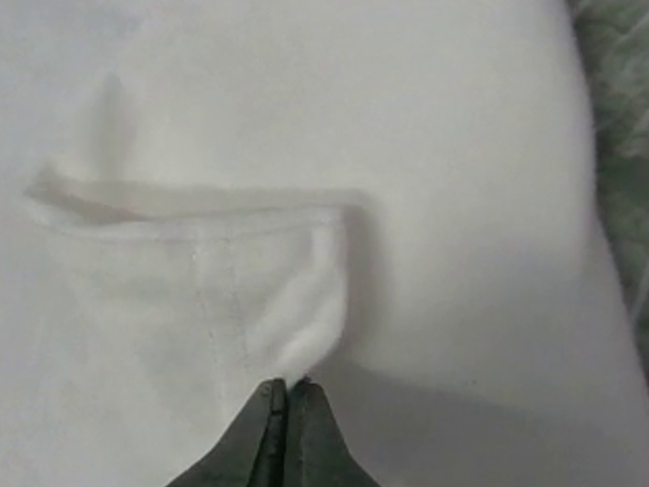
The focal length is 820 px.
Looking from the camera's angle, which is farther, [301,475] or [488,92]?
[488,92]

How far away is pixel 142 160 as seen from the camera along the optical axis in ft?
0.511

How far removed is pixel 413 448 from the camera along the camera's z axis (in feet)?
0.503

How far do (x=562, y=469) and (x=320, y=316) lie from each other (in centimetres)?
5.2

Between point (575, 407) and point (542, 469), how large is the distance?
0.045 feet

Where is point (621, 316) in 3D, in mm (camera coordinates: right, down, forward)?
(50, 12, 138)

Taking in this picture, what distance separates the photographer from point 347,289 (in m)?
0.150

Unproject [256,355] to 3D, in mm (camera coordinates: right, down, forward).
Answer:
(-13, 22, 156)

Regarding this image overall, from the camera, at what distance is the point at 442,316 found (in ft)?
0.480

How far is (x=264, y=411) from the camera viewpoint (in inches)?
4.77

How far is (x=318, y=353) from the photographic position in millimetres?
152

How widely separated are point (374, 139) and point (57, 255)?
0.070 meters

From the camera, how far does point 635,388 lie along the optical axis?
13.9cm

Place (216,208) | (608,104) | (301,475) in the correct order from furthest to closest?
(216,208) → (608,104) → (301,475)

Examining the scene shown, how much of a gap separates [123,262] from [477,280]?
2.69 inches

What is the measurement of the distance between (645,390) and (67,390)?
11.6 centimetres

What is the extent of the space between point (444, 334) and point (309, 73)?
0.052 metres

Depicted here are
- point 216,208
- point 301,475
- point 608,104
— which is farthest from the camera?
point 216,208

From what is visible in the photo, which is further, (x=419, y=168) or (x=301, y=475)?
(x=419, y=168)

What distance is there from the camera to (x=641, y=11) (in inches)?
5.04

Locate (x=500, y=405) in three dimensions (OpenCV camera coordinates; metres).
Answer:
(0.032, 0.029, 0.147)

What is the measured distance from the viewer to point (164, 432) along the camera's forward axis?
16.8 centimetres
